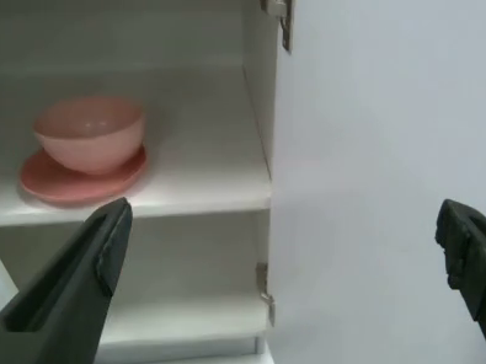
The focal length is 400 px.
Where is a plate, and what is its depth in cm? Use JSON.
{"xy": [70, 180], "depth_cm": 51.3}
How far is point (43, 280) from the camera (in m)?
0.086
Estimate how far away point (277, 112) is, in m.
0.428
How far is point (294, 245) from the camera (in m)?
0.454
